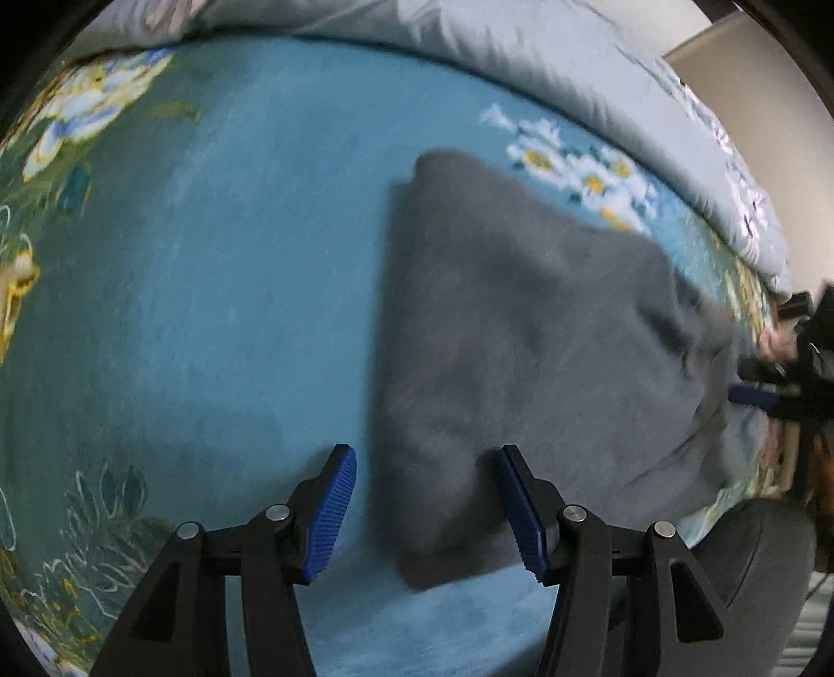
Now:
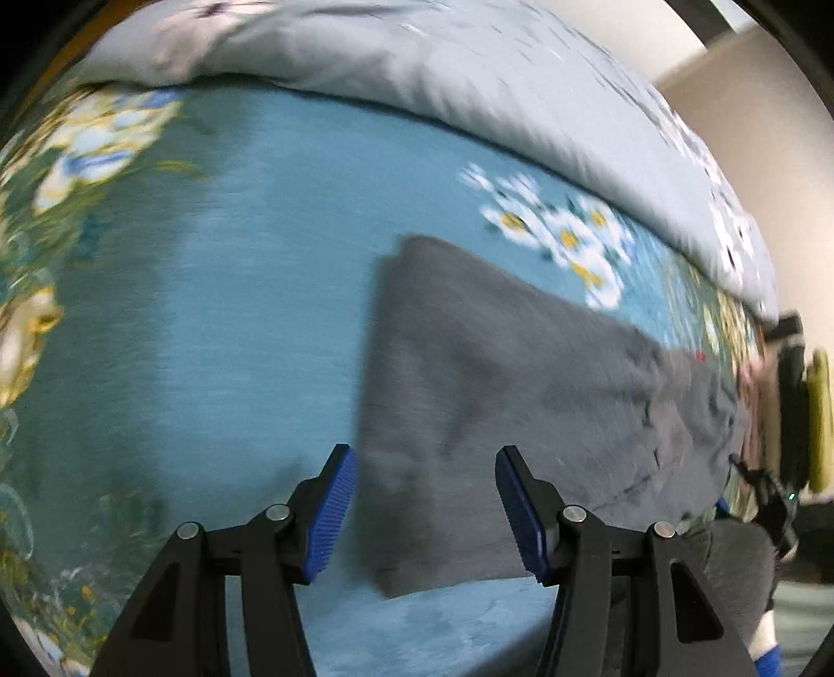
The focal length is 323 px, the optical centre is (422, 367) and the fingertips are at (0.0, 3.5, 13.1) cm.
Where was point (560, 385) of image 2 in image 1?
[595, 326]
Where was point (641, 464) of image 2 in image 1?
[684, 422]
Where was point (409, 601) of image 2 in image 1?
[437, 589]
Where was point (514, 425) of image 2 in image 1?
[547, 375]
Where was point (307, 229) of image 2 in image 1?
[314, 157]
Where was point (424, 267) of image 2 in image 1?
[446, 185]
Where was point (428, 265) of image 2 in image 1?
[451, 183]
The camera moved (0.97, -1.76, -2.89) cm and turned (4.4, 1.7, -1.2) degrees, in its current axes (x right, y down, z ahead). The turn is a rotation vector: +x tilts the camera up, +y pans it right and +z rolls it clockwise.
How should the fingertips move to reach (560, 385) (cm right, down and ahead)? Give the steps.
Match in image 1: (595, 326)
Lens distortion: too large to triangulate
Estimated depth ≈ 20.5 cm
Right of the camera ≈ 9.3 cm
Down from the camera ≈ 1.2 cm
Offset = (right, down, depth) - fingertips = (9.3, 1.2, 20.5) - (0.0, 3.5, 13.1) = (9.3, -2.3, 7.4) cm
If I closed now, would that point be between the fingertips? no
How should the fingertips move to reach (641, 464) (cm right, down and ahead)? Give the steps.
Match in image 1: (684, 422)
Lens distortion: too large to triangulate
Estimated depth ≈ 23.4 cm
Right of the camera ≈ 19.9 cm
Down from the camera ≈ 8.8 cm
Offset = (right, down, depth) - fingertips = (19.9, 8.8, 23.4) - (0.0, 3.5, 13.1) = (19.9, 5.3, 10.3) cm
If I closed now, would that point be between the fingertips? no
